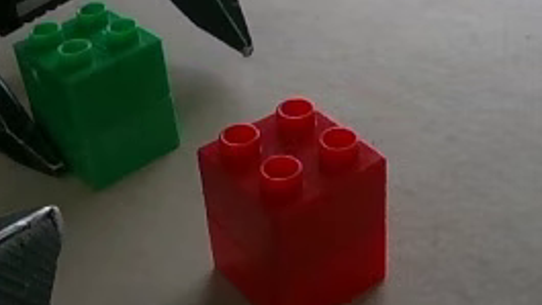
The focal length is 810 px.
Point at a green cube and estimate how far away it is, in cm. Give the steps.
Location: (93, 68)
Edge pixels: (72, 21), (136, 169)
Size in the image = sqrt((136 - 72)^2 + (169 - 21)^2) = 161 px
Physical size ≈ 4.6 cm
Depth = focal length * physical size / size in the image = 810 * 4.6 / 161 = 23.1 cm
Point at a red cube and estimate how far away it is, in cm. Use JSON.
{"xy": [293, 185], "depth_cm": 16.5}
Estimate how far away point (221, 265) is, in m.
0.198
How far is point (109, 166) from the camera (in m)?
0.229
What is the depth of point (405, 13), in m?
0.296
